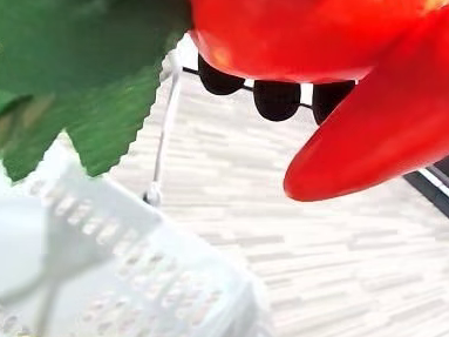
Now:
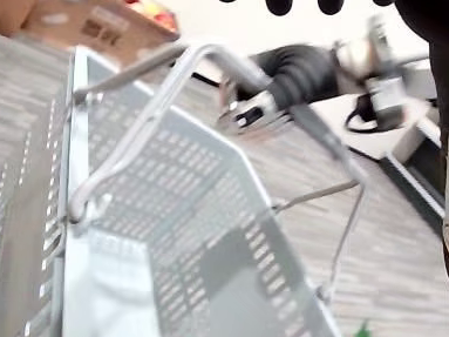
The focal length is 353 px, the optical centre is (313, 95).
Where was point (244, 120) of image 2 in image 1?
moved
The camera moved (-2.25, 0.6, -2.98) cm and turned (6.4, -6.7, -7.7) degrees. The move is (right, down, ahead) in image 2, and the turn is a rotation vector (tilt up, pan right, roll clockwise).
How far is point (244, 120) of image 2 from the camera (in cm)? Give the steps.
Same point in image 1: it moved, so can't triangulate
Depth: about 25.0 cm
